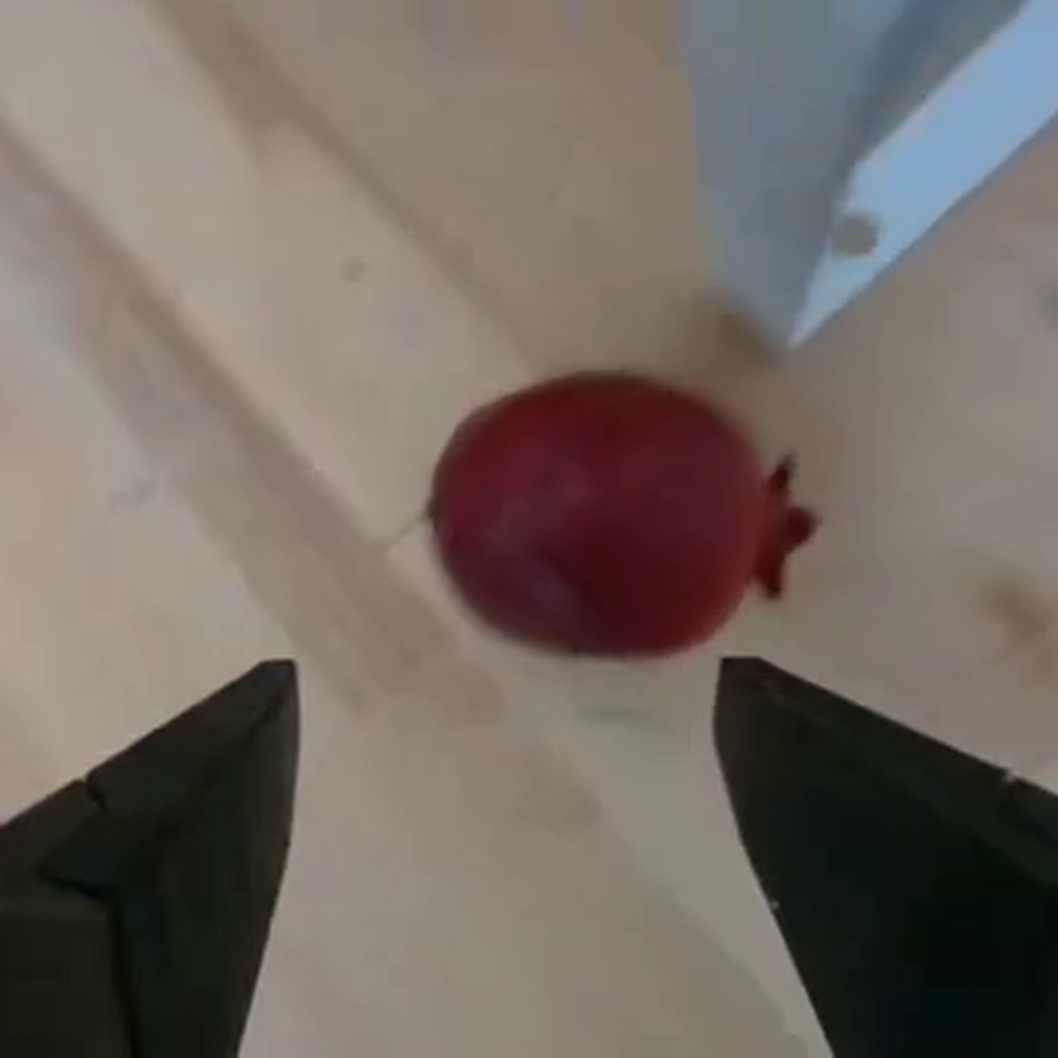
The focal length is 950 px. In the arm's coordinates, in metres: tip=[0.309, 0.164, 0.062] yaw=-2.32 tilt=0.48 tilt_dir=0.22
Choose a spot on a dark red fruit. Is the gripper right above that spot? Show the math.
Dark red fruit: pixel (615, 524)
Spot straight below the gripper: (561, 660)
Gap right in the image ≈ 0.008 m
Gap up in the image ≈ 0.018 m
Image right, in the arm's axes = (cos(yaw), sin(yaw)) = (cos(-2.32), sin(-2.32)) = (-0.681, -0.732)
Image up, in the arm's axes = (-sin(yaw), cos(yaw)) = (0.732, -0.681)
Move = gap right * image right + gap up * image up = 0.008 * (-0.681, -0.732) + 0.018 * (0.732, -0.681) = (0.008, -0.018) m
Target = tip + move = (0.309, 0.164) + (0.008, -0.018) = (0.317, 0.146) m
Distance to move = sqrt(0.008^2 + (-0.018)^2) = 0.01970 m
Lined up (within 0.02 m)? 0.01970 < 0.02, so yes
